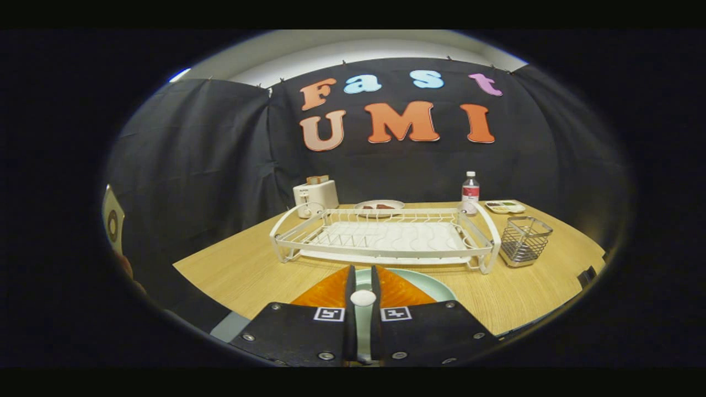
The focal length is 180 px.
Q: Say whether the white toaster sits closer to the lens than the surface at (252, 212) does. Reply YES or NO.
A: YES
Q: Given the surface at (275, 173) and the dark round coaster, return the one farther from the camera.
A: Not in this picture
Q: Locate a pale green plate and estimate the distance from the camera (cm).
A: (427, 282), 24cm
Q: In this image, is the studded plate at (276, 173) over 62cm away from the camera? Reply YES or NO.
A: Not visible
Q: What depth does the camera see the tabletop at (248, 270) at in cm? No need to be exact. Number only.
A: 35
